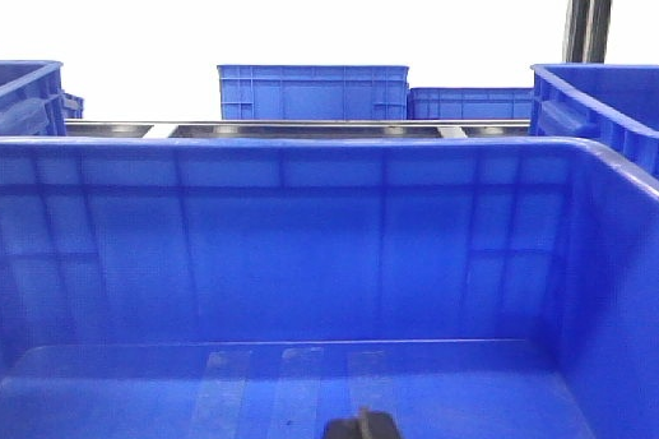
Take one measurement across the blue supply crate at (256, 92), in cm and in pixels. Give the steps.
Actual size ≈ 43.9 cm
Edges: (221, 92), (407, 92)
Size in pixels = 407 - 221 = 186 px
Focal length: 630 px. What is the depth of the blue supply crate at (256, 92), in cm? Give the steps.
Distance = focal length · actual size / size in pixels = 630 · 43.9 / 186 = 148.7 cm
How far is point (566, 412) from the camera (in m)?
0.424
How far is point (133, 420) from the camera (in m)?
0.410
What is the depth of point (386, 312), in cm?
48.0
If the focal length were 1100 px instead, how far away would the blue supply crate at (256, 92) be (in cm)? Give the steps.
Distance = focal length · actual size / size in pixels = 1100 · 43.9 / 186 = 259.6 cm
